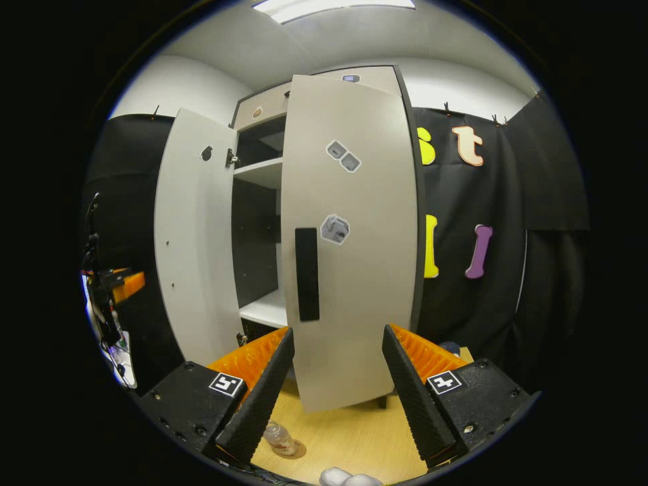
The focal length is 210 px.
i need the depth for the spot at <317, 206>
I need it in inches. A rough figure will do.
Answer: It's 13 inches away.
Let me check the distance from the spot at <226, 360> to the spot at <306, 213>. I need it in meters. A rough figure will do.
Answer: They're about 0.27 meters apart.
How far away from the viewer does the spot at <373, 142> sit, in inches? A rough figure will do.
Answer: The camera is 13 inches from the spot at <373, 142>.
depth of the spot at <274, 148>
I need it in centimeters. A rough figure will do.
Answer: I'd estimate 72 centimeters.
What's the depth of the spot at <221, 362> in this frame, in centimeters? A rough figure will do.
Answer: About 8 centimeters.
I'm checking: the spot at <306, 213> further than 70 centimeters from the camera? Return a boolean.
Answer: false
